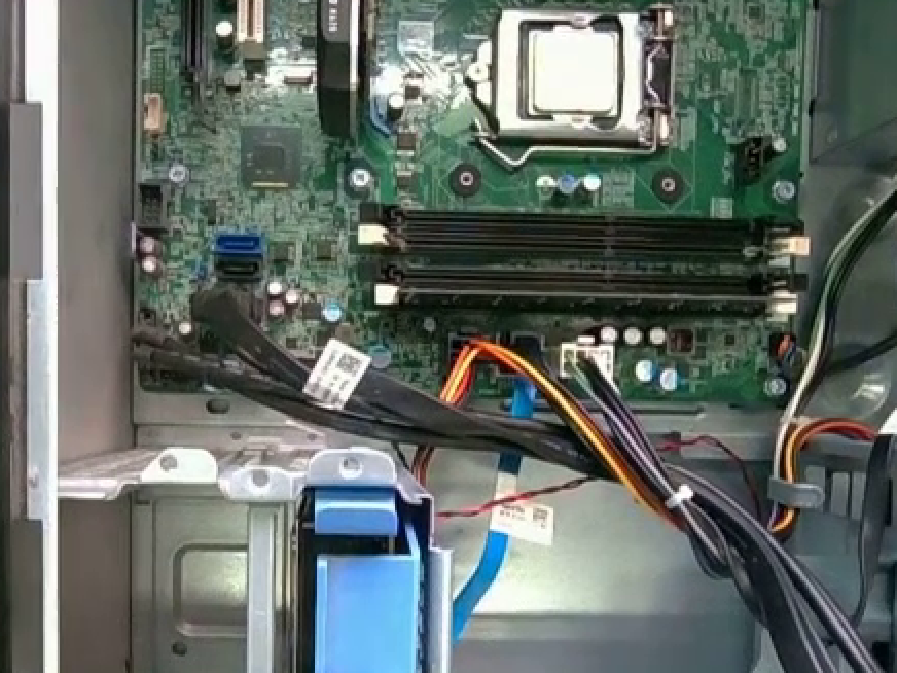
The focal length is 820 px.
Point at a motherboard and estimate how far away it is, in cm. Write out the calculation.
Pixel: (422, 145)
Edge pixels: (141, 155), (799, 173)
Size in the image = √((799 − 141)² + (173 − 155)²) = 658 px
Physical size ≈ 24.2 cm
Distance from the camera = focal length × physical size / size in the image = 820 × 24.2 / 658 = 30.2 cm
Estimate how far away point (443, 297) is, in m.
0.283
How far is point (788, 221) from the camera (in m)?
0.289
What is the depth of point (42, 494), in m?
0.152
